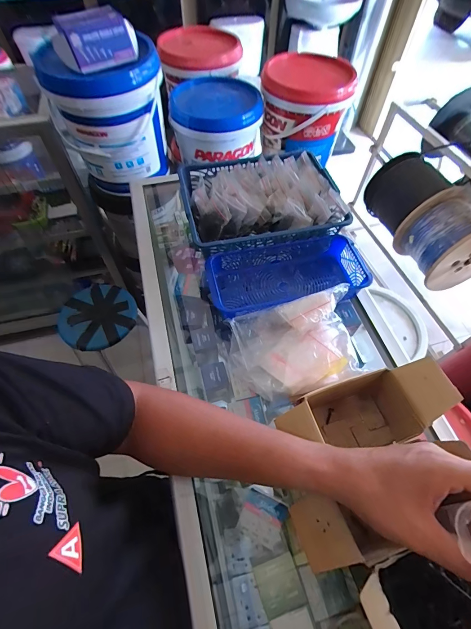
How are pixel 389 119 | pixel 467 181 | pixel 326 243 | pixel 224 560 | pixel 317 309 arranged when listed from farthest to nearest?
pixel 389 119, pixel 467 181, pixel 224 560, pixel 326 243, pixel 317 309

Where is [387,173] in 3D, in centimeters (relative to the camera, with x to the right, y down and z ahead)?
(68.5, -63.2, 138.6)

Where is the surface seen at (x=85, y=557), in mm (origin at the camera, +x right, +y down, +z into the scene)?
(-104, 168, 213)

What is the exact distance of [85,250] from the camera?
1475 millimetres

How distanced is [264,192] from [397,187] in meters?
1.129

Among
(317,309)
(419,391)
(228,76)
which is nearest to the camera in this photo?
(419,391)

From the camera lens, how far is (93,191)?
3.463 feet

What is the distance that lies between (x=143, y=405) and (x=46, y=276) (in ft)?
4.845

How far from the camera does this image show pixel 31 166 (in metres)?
2.160

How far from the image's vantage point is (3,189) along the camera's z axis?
1.087 metres

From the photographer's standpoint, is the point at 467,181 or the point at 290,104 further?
the point at 467,181

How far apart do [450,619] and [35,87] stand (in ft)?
8.752

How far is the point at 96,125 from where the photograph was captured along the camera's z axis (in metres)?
0.791

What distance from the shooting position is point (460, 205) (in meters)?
1.243

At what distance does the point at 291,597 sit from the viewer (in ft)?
1.418

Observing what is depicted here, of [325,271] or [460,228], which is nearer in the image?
[325,271]

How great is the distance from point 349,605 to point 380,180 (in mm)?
1490

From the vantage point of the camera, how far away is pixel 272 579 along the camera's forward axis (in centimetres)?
44.1

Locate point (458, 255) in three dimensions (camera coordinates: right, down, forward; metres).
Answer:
(0.837, -0.222, 1.158)

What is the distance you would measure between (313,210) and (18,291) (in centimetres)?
158.7

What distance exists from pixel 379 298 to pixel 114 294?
1043 mm

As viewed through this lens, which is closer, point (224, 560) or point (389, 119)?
point (224, 560)

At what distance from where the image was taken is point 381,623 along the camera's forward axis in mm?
262
